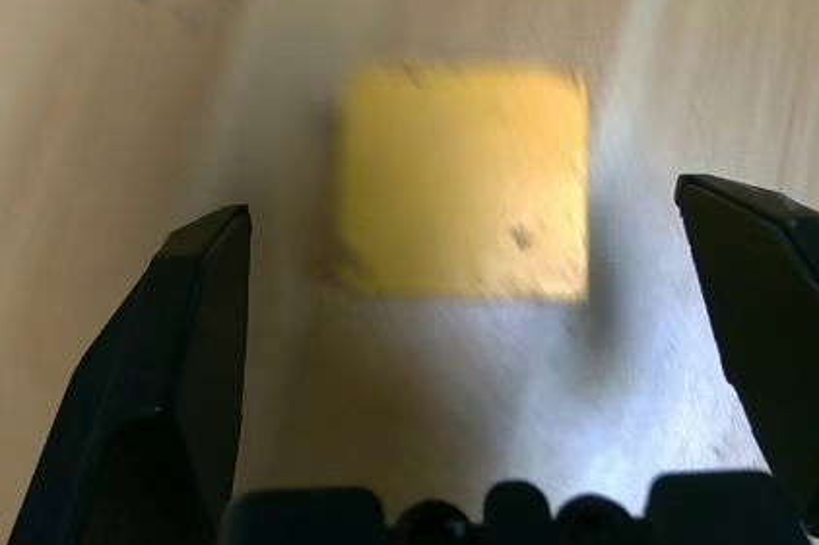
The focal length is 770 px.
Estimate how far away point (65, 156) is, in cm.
15.9
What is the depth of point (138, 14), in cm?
16.2
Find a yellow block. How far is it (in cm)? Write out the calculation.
Location: (464, 158)
Edge pixels: (340, 179), (586, 183)
Size in pixels = sqrt((586 - 340)^2 + (183 - 179)^2) = 246 px
Physical size ≈ 3.8 cm
Distance = focal length * physical size / size in pixels = 770 * 3.8 / 246 = 11.9 cm
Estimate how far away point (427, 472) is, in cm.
15.6
